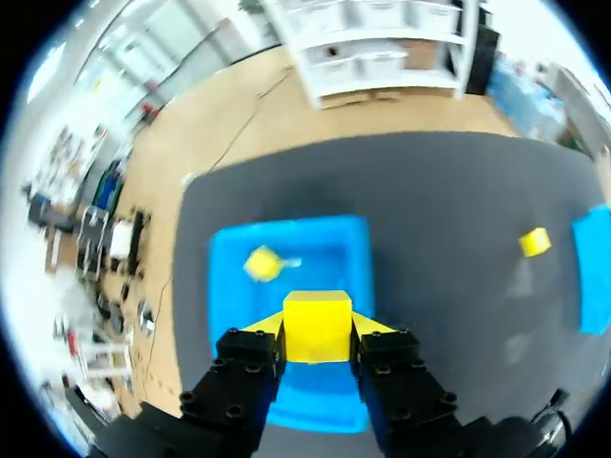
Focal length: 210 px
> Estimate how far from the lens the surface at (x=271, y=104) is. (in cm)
143.5 cm.
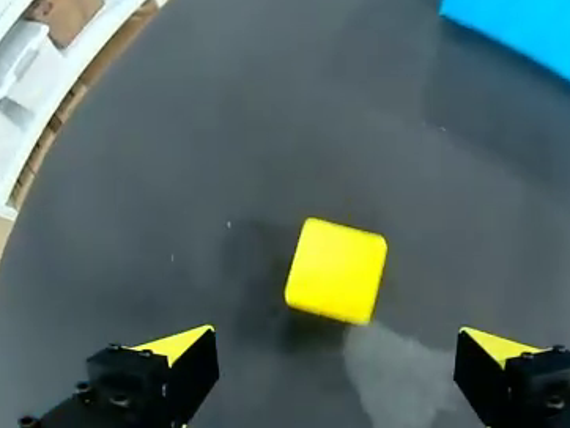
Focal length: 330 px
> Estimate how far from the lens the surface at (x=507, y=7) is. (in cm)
13.0 cm.
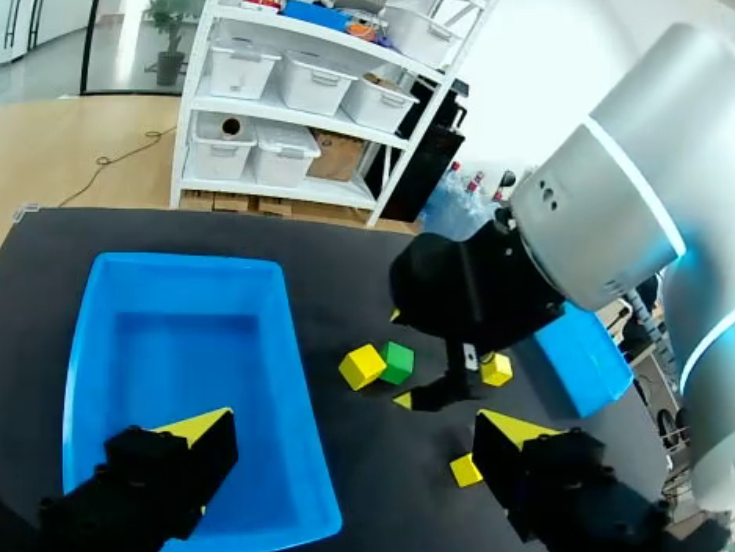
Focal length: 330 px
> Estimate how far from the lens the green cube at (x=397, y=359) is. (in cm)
33.0 cm.
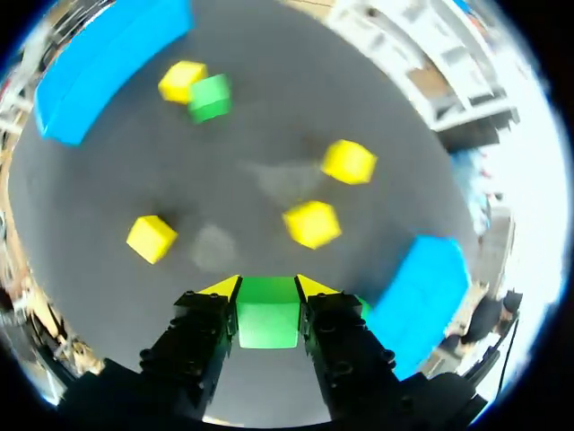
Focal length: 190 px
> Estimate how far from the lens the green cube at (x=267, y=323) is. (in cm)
8.9 cm.
